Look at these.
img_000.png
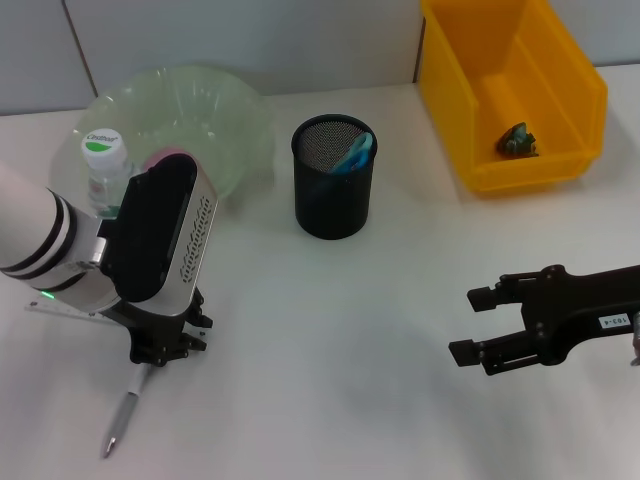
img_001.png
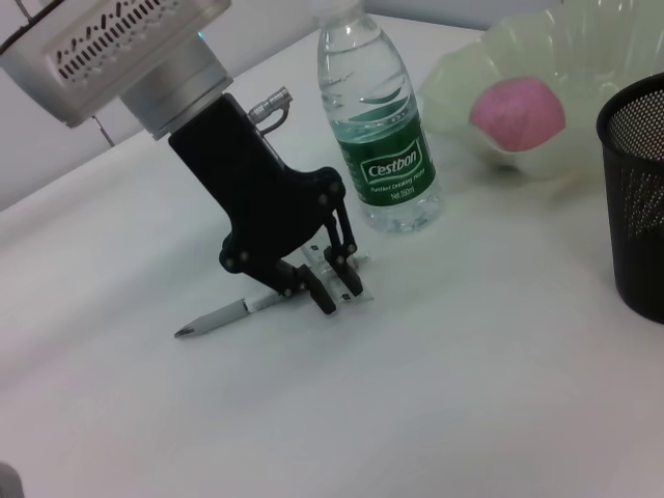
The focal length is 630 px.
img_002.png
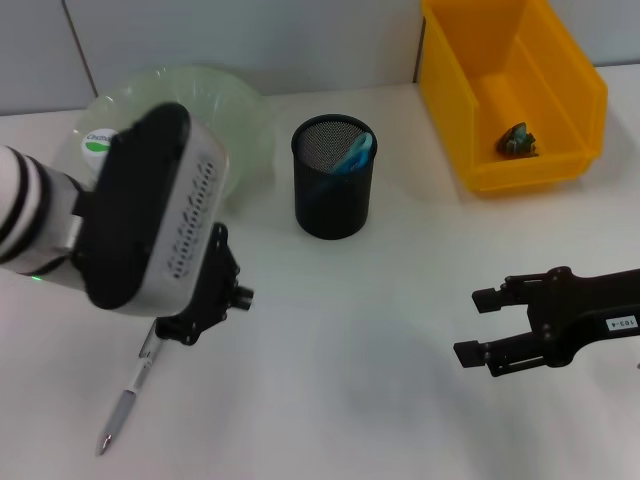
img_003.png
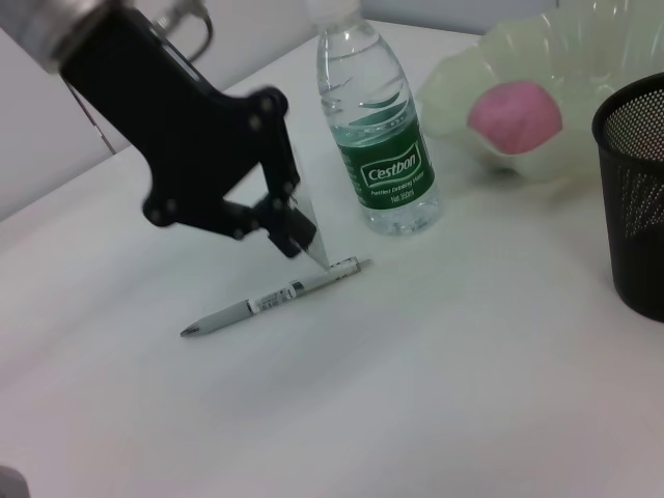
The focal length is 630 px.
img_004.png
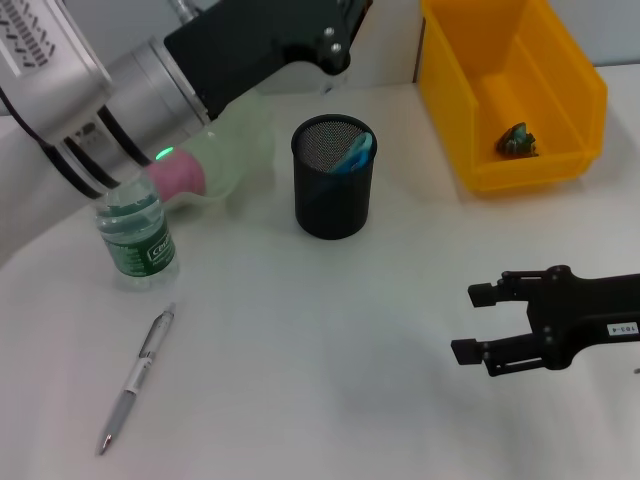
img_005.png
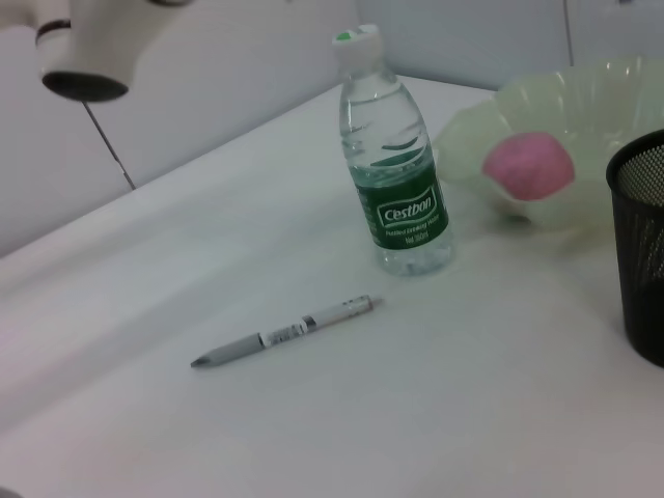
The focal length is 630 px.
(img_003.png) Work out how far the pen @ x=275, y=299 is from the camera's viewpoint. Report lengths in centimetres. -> about 45.3 cm
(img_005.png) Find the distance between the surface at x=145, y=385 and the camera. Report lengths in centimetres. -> about 46.7 cm
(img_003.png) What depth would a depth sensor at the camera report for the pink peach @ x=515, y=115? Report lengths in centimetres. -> about 44.2 cm
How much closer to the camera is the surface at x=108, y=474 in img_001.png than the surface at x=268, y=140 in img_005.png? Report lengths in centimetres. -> 44.4 cm
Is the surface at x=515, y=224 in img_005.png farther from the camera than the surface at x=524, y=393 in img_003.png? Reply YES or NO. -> YES
